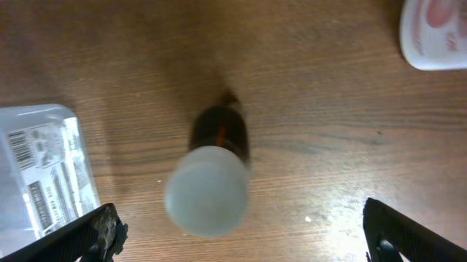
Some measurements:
### If the container at (x=47, y=188) had to be moved to sit on the centre marker, should it go left or right?
Right.

### Of the white cap at (x=206, y=188) and the white bottle at (x=433, y=22), is the white cap at (x=206, y=188) the one that isn't nearer the camera?
No.

### If you stood behind the camera looking the way it points, which hand would be on the side of the white bottle at (x=433, y=22): right or left?
Right.

### If this photo were turned upside down, which would then appear higher in it: the white bottle at (x=433, y=22) or the white cap at (x=206, y=188)?
The white cap.

### Which way would a fan aimed from the white bottle at (x=433, y=22) at the white cap at (x=206, y=188) push the air, right or left as seen by the camera?
Left.

